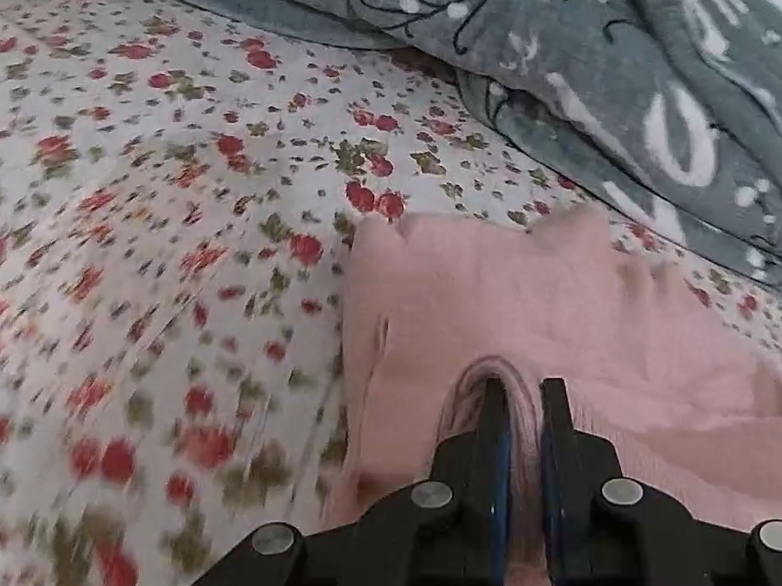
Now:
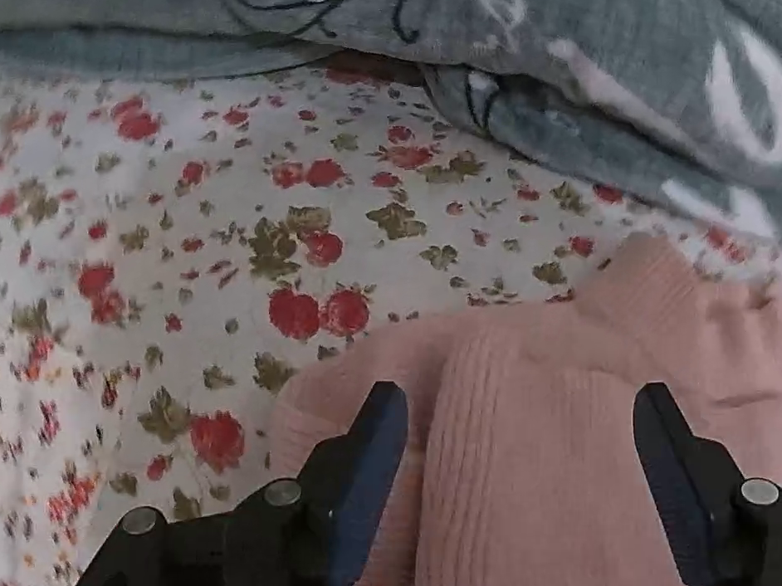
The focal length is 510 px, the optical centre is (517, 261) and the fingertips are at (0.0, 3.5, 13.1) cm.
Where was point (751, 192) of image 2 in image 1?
[670, 204]
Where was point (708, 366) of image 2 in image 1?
[612, 296]
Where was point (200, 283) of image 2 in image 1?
[303, 164]
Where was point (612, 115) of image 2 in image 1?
[579, 130]
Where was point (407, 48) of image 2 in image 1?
[456, 57]
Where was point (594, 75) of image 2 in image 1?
[572, 100]
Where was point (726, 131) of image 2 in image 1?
[655, 154]
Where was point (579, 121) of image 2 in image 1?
[557, 131]
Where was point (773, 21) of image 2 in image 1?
[705, 85]
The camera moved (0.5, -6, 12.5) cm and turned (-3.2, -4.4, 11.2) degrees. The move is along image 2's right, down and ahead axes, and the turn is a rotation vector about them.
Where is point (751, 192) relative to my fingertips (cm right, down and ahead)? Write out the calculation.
Same point in image 1: (670, 204)
Lens distortion: too large to triangulate
Depth by eye ≈ 30.2 cm
Right of the camera ≈ 15.1 cm
Down from the camera ≈ -4.5 cm
From the fingertips = (right, down, depth) − fingertips = (15.1, -4.5, 30.2) − (0.0, 3.5, 13.1) = (15.1, -8.0, 17.1) cm
Between the fingers? no
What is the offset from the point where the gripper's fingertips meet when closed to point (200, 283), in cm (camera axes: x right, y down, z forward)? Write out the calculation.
Same point in image 1: (303, 164)
Lens distortion: too large to triangulate
Depth by eye ≈ 17.4 cm
Right of the camera ≈ -12.6 cm
Down from the camera ≈ 0.9 cm
From the fingertips = (right, down, depth) − fingertips = (-12.6, 0.9, 17.4) − (0.0, 3.5, 13.1) = (-12.6, -2.6, 4.3) cm
Between the fingers? no
